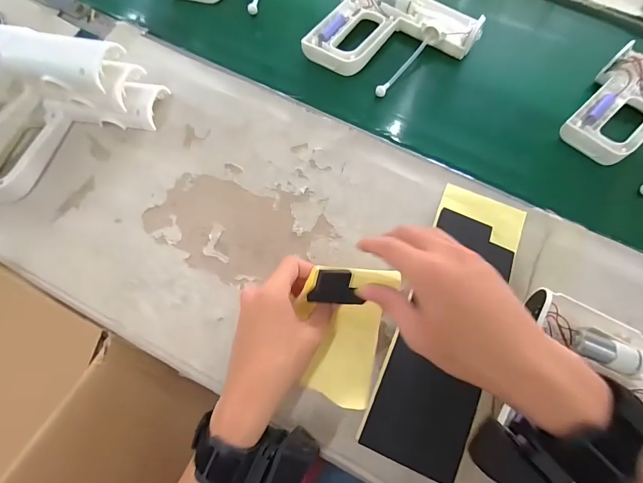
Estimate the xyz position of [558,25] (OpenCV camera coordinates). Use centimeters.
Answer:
(41.9, -38.2, 58.7)

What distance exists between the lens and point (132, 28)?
507mm

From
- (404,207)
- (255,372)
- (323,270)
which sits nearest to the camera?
(255,372)

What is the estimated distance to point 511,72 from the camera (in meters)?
0.499

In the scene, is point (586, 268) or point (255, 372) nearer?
point (255, 372)

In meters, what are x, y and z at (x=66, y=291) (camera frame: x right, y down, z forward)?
(-0.266, 0.052, 0.385)

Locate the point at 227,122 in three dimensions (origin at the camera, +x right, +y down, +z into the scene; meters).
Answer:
(-0.118, -0.152, 0.449)

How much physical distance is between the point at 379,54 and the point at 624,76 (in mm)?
346

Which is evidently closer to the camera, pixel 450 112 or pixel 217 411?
pixel 217 411

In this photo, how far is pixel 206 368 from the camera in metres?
0.359

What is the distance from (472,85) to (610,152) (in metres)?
0.199

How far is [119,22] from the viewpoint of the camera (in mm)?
509

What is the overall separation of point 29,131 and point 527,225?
23.53 inches

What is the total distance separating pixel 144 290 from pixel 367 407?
0.852ft

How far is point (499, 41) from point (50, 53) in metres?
0.611

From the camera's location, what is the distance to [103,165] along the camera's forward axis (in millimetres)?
436

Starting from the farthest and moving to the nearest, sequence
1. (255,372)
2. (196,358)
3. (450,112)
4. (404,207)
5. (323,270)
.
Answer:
(450,112) > (404,207) > (196,358) > (323,270) > (255,372)

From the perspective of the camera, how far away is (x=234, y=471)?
270mm

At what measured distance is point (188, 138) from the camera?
1.474 feet

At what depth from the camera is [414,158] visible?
42.9 cm

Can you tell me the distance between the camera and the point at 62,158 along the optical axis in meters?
0.438

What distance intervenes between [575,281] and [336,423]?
0.298 metres
